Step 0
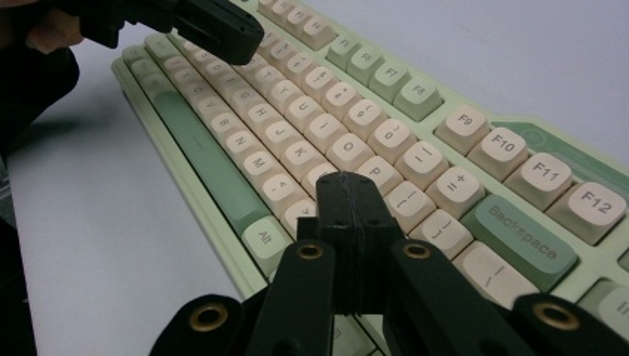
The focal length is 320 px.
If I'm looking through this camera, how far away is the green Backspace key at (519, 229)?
Roughly 11.5 cm from the viewpoint.

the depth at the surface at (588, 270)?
I'd say 11.4 cm.

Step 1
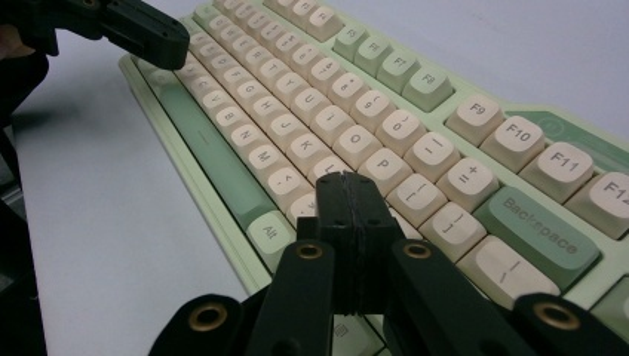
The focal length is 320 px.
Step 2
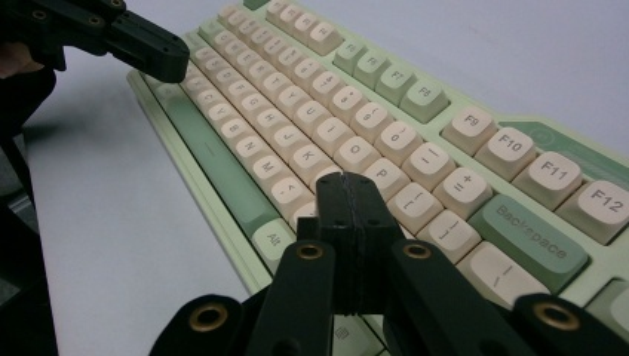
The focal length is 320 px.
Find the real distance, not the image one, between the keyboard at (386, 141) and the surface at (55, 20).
About 17.4 cm, straight-line.

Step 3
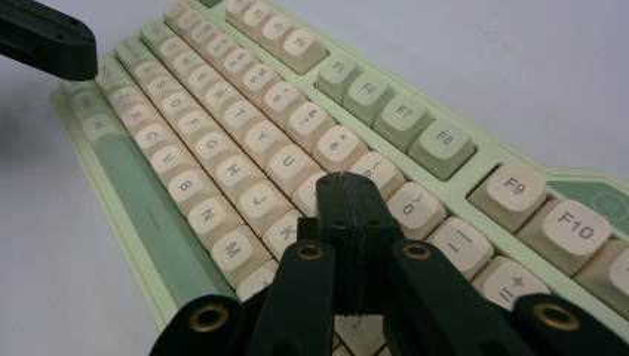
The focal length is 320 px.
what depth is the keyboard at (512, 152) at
Estimated at 11.7 cm.

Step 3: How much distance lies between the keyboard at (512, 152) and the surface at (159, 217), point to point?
13.7 cm or so.

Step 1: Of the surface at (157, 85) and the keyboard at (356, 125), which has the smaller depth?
Closer: the keyboard at (356, 125)

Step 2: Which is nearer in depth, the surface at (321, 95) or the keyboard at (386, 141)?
That's the keyboard at (386, 141).

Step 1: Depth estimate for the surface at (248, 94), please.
Looks like 17.9 cm.

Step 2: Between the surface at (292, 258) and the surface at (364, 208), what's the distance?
2.4 cm

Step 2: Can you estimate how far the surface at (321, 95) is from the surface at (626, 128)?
Roughly 16.0 cm.

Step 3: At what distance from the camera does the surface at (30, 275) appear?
The depth is 15.7 cm.

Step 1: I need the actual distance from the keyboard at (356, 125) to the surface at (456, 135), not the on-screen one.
I get 4.4 cm.

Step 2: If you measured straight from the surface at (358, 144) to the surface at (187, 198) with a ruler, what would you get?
Just about 11.0 cm.

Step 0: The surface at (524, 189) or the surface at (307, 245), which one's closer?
The surface at (307, 245).

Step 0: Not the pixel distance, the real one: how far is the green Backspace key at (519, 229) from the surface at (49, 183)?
Around 26.8 cm, point to point.

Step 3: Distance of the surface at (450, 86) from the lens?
It's roughly 17.4 cm from the lens.

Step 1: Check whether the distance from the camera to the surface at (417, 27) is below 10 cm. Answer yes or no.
no

